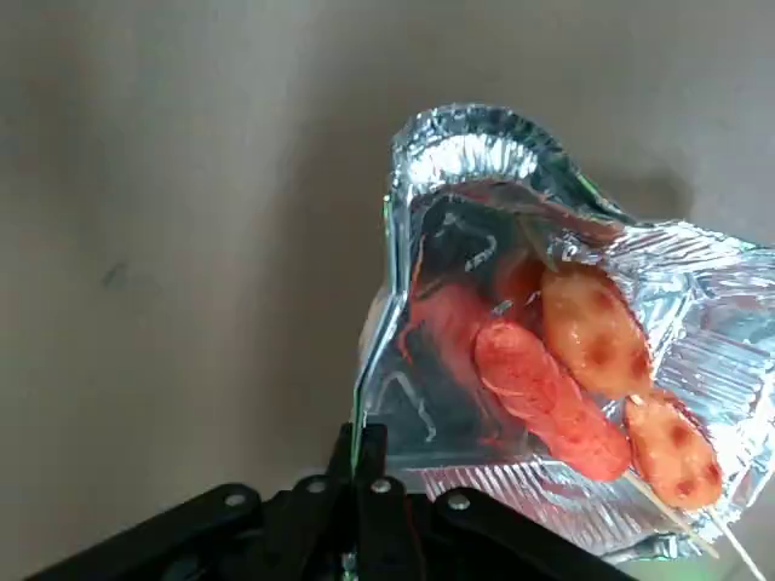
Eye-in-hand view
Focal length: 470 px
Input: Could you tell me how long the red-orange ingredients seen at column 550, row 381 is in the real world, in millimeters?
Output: around 71 mm
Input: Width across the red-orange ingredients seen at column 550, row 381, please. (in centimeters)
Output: around 2.3 cm
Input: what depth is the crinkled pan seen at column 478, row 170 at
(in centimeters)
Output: around 14.8 cm
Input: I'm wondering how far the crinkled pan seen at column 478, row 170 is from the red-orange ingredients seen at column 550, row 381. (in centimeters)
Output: around 7.6 cm
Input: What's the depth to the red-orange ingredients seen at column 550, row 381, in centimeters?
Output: around 16.3 cm
